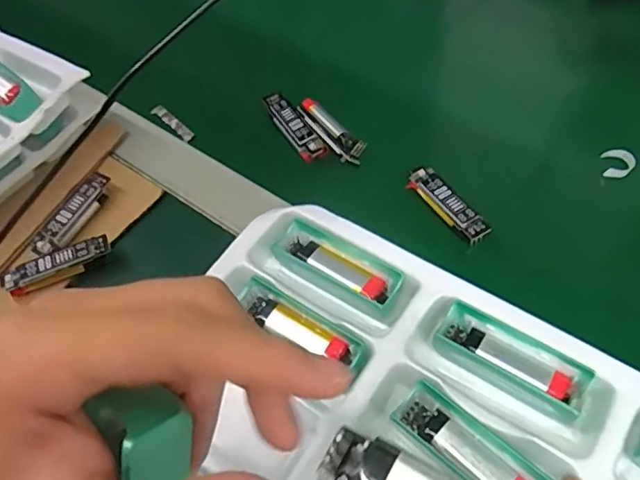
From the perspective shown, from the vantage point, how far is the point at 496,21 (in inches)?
34.21

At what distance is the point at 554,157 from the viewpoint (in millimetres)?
1070

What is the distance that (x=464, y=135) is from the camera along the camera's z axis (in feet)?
3.434

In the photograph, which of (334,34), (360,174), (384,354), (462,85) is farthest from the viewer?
(360,174)

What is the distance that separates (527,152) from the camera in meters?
1.050

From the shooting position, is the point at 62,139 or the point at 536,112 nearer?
the point at 62,139

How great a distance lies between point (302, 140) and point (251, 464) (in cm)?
22.7

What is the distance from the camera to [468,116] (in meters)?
1.014

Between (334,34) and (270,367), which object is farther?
(334,34)

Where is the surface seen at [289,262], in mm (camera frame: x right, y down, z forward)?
(-19, 14, 334)

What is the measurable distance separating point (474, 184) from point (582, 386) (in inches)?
34.49

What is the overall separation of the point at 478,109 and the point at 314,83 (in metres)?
0.321

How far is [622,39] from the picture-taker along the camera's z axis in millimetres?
876

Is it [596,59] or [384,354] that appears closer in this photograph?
[384,354]

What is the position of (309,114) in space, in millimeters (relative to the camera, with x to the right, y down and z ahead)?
(-8, -96, 422)

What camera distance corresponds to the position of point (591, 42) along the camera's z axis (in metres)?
0.887

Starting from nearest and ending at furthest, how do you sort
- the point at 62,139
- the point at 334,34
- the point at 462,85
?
the point at 62,139 < the point at 334,34 < the point at 462,85

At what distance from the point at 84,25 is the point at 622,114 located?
1.084 metres

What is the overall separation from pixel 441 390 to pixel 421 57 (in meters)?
0.742

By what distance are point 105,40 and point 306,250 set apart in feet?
3.582

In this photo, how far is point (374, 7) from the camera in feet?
2.680

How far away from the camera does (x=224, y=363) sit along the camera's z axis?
13.5cm

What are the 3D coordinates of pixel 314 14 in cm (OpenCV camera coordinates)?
(-0.8, -32.9, 80.2)
